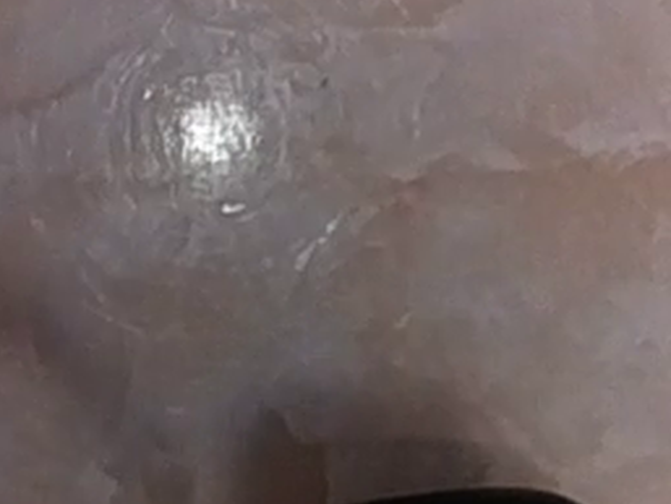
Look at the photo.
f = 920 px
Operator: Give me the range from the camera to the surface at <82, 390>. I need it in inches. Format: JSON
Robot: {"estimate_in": 5.2}
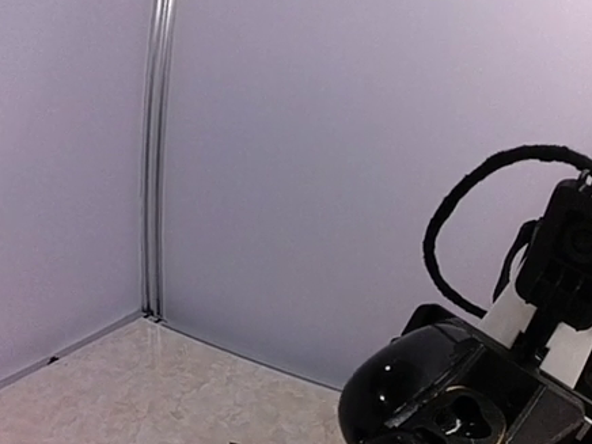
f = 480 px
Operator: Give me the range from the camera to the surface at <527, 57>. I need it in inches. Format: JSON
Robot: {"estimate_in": 21.6}
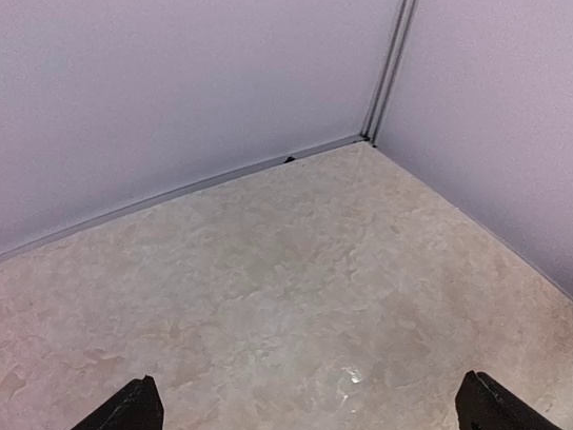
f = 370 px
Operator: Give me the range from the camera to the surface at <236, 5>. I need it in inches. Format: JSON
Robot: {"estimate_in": 19.0}
